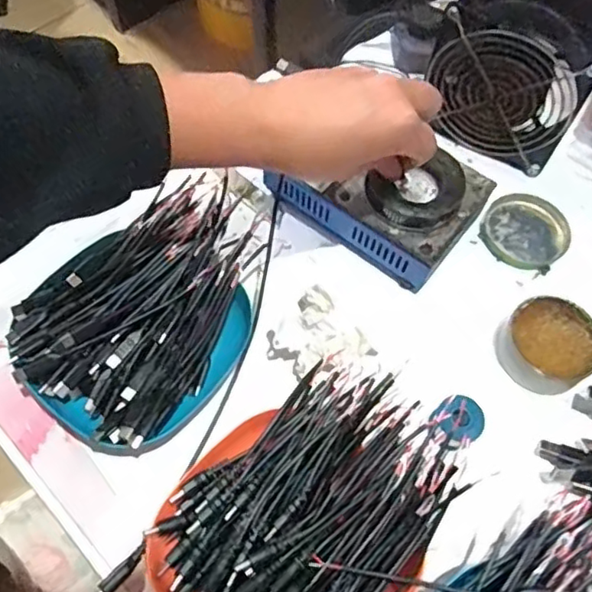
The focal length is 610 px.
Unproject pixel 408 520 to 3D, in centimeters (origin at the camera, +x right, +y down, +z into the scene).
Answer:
(6.4, 12.7, 34.6)

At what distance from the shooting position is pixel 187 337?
15.96 inches

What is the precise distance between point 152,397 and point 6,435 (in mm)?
100

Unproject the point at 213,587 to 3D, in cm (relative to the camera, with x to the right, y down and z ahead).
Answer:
(-4.4, 15.3, 32.3)

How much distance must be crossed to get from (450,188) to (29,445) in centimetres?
32.8

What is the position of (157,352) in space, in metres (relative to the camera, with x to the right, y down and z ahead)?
(-0.091, 0.037, 0.399)

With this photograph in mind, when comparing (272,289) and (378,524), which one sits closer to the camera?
(378,524)

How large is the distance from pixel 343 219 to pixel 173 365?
0.525ft

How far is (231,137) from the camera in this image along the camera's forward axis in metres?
0.328

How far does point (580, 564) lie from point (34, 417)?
33.7 cm

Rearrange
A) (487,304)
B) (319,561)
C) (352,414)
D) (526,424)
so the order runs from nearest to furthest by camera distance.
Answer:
1. (319,561)
2. (352,414)
3. (526,424)
4. (487,304)

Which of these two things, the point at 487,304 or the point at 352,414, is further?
the point at 487,304

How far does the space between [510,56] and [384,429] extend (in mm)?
289

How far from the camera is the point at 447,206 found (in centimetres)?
42.1

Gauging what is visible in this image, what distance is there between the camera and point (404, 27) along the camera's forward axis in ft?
1.827

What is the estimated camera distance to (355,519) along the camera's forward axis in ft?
1.138

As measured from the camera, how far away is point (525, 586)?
1.070 feet

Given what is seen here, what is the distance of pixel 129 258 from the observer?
412mm

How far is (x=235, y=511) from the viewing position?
0.345 metres

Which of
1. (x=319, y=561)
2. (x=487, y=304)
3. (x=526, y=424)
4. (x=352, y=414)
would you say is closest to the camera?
(x=319, y=561)

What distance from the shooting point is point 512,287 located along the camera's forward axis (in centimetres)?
46.7

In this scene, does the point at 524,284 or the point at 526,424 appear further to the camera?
the point at 524,284

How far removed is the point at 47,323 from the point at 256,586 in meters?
0.202
